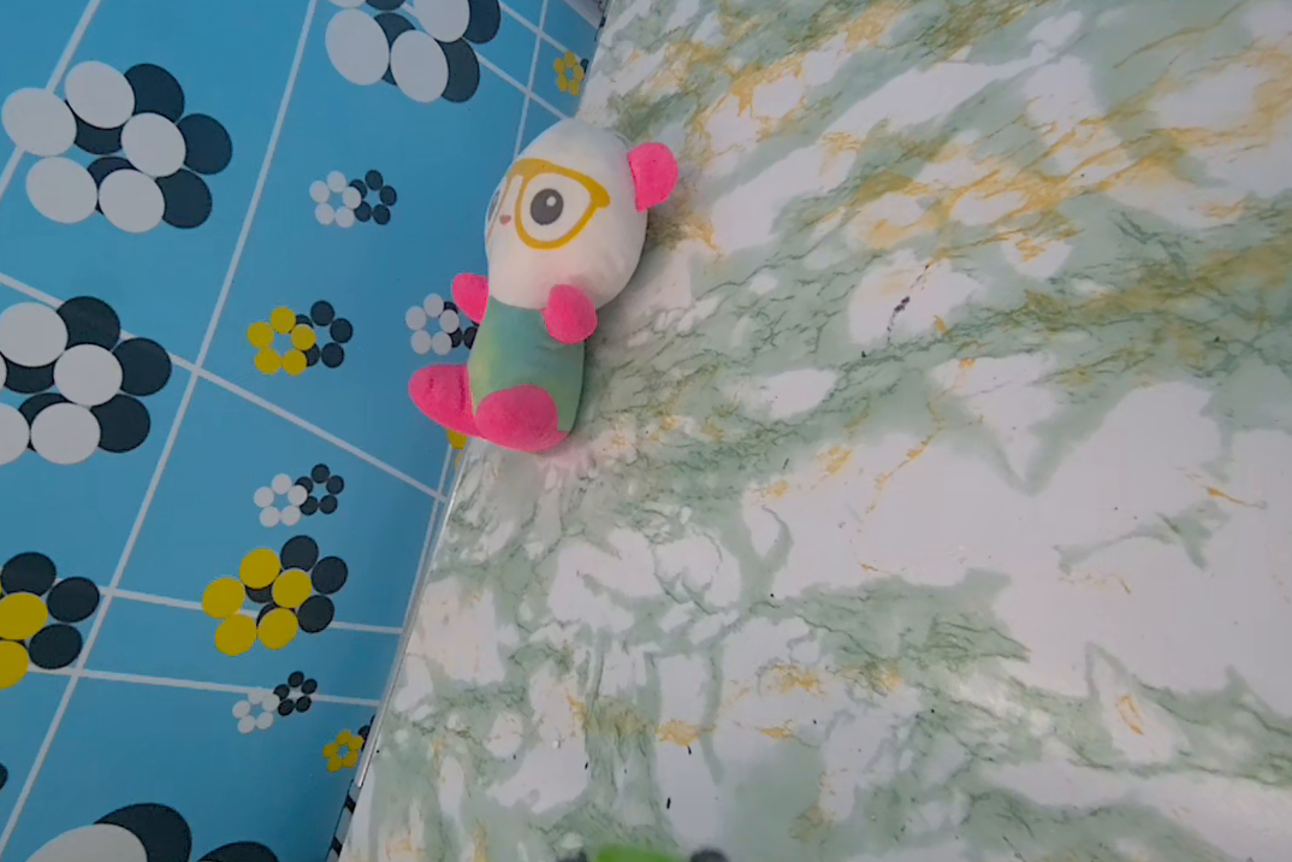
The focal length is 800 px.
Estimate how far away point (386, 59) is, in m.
0.59
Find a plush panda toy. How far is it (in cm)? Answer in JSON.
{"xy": [579, 193], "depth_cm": 45.8}
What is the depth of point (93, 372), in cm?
50.0
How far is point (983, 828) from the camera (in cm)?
28.0
